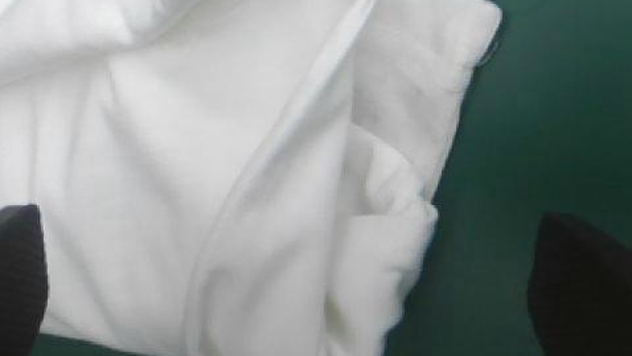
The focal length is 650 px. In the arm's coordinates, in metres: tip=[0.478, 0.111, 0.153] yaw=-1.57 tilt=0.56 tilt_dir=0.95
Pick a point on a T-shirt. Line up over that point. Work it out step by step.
T-shirt: pixel (193, 129)
Spot straight below the gripper: (387, 196)
Offset right in the image ~ -0.048 m
Offset up in the image ~ 0.017 m
Image right, in the arm's axes = (cos(yaw), sin(yaw)) = (cos(-1.57), sin(-1.57)) = (0.001, -1.000)
Image up, in the arm's axes = (-sin(yaw), cos(yaw)) = (1.000, 0.001)
Move = offset right * image right + offset up * image up = -0.048 * (0.001, -1.000) + 0.017 * (1.000, 0.001) = (0.017, 0.048) m
Goal = tip + move = (0.478, 0.111) + (0.017, 0.048) = (0.495, 0.159) m
Length of the move = sqrt(0.017**2 + 0.048**2) = 0.051 m
Lined up to begin with (within 0.02 m)? 0.051 >= 0.02, so no
